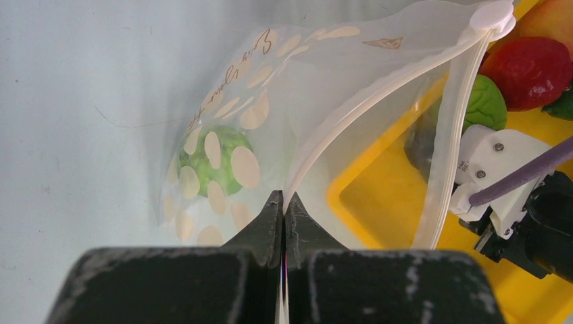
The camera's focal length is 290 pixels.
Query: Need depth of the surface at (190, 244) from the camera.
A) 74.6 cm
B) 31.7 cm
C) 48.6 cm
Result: B
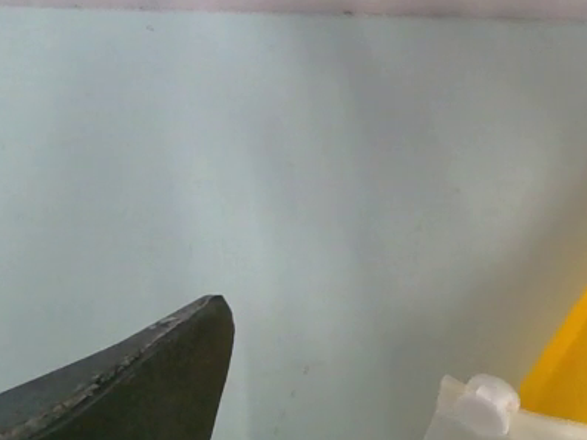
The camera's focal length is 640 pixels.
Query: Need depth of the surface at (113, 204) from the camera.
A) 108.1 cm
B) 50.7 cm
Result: B
